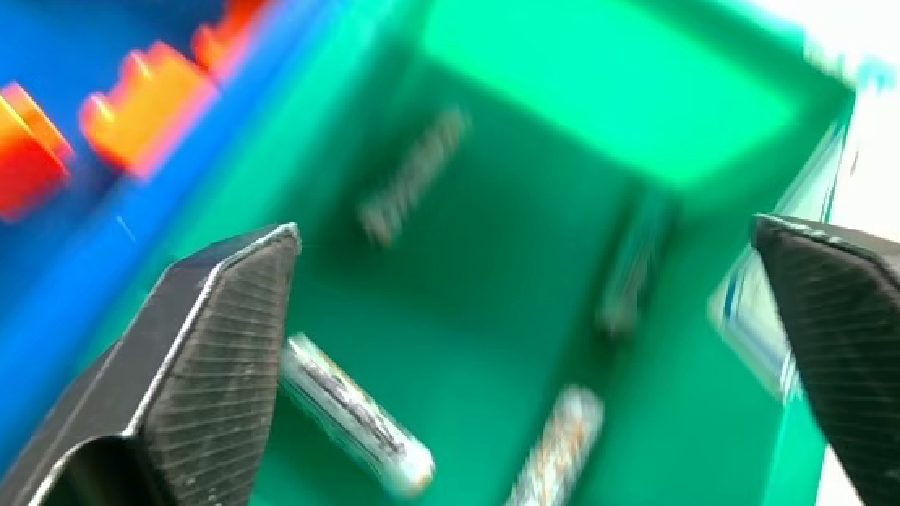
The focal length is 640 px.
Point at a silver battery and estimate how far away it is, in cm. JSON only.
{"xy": [320, 388], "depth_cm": 18.5}
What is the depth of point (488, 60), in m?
0.253
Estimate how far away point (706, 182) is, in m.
0.253
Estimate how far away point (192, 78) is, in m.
0.194
